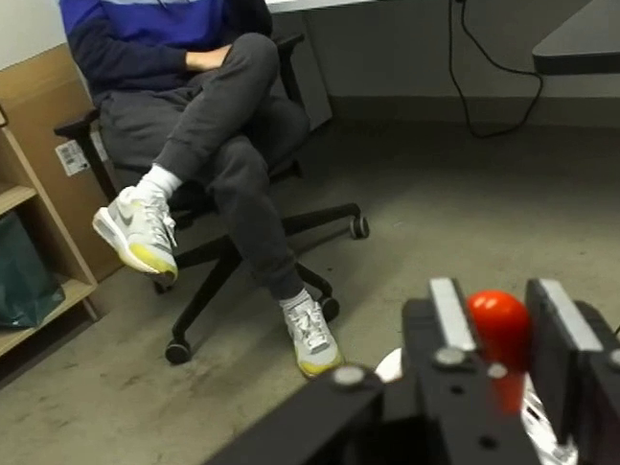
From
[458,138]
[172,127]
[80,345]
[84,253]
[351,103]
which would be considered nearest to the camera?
[172,127]

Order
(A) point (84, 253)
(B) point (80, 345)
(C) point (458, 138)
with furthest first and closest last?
(C) point (458, 138) → (A) point (84, 253) → (B) point (80, 345)

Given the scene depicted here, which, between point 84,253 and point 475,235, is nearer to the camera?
point 475,235

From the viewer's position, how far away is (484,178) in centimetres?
236.2

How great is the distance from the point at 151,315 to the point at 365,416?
2.172m

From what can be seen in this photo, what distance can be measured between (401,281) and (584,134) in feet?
3.163

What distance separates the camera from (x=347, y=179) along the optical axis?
271.8cm

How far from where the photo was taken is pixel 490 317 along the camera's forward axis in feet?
0.516

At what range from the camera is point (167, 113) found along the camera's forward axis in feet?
5.726

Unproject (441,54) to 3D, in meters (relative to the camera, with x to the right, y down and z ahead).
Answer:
(0.515, -0.697, 2.731)

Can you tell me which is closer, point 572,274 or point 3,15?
point 572,274

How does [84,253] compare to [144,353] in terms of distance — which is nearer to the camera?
[144,353]

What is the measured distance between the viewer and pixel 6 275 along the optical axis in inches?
81.72

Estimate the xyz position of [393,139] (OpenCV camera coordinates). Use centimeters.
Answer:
(35.1, -38.9, 293.0)

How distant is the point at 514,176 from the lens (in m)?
2.308

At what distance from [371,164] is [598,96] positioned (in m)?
0.877

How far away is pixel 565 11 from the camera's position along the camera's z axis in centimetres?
232.2

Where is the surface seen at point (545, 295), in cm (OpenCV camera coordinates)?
(5.3, 1.4, 15.5)

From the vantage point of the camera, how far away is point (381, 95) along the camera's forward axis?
10.028ft

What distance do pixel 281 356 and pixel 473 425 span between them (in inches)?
67.62

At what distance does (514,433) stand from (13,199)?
217.9cm

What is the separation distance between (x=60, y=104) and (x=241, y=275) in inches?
30.94

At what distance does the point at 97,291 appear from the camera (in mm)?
2477
